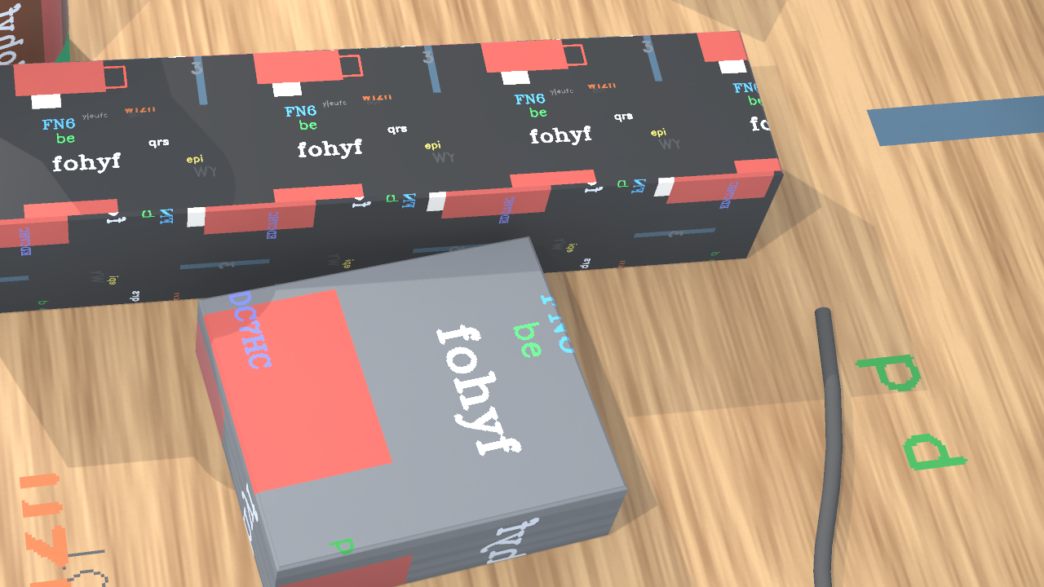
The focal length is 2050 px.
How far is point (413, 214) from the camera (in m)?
0.478
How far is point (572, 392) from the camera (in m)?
0.466
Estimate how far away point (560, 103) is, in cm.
49.3
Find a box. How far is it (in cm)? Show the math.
Pixel: (406, 419)
Opposite edges: (227, 459), (582, 374)
Size in the image = √((582 - 227)² + (459 - 374)²) = 365 px
Actual size ≈ 8.2 cm
Depth = focal length × actual size / size in the image = 2050 × 8.2 / 365 = 46.1 cm
